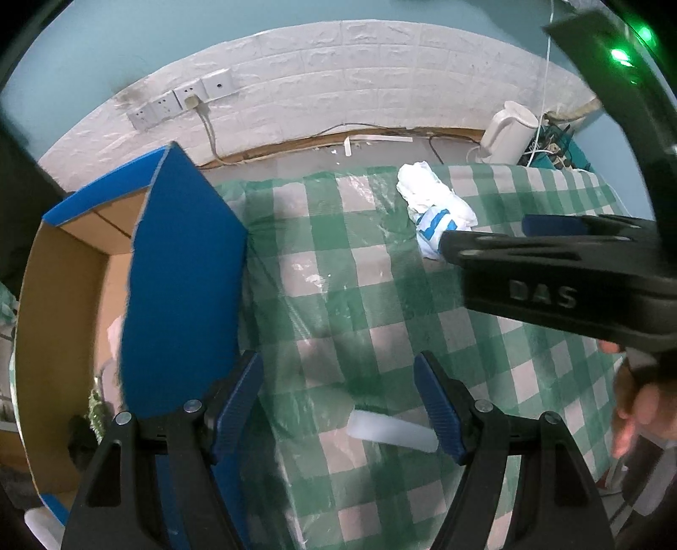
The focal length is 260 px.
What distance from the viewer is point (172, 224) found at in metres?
0.11

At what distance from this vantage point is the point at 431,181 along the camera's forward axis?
191 mm

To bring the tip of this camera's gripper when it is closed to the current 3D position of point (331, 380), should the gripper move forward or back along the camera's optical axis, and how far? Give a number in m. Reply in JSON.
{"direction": "forward", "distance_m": 0.047}

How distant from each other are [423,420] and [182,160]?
0.779 ft

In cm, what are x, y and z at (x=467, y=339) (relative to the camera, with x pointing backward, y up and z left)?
(-19.7, -4.7, -11.1)

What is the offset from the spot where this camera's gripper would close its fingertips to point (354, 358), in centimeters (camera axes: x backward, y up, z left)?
(-5.6, -2.0, -1.4)

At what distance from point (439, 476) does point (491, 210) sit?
0.26m

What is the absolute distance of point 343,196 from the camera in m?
0.22

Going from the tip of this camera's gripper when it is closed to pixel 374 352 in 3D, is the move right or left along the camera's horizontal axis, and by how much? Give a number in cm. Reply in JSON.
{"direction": "right", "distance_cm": 2.9}

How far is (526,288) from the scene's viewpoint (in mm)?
64

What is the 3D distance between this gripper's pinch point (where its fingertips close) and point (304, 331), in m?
0.06

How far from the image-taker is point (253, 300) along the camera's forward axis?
191 millimetres

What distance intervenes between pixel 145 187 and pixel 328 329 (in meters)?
0.17

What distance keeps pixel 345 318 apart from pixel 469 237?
111mm

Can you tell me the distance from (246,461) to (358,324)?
139 millimetres

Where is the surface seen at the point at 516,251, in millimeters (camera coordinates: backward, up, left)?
(-69, 11, -58)

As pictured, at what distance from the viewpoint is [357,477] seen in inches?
6.00

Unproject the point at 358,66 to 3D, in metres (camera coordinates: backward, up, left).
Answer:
(-0.496, 0.569, -0.057)

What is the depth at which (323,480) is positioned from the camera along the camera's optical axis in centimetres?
14.8

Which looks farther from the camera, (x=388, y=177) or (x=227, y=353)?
(x=388, y=177)

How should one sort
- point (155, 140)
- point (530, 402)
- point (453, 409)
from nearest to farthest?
1. point (453, 409)
2. point (530, 402)
3. point (155, 140)

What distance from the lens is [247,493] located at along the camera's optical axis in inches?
5.70

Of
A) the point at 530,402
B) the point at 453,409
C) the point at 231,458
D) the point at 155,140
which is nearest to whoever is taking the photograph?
the point at 453,409

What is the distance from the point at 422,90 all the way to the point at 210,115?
61.9cm

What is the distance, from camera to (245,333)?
0.602ft

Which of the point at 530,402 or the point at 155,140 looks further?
the point at 155,140

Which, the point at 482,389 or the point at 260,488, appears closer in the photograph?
the point at 260,488
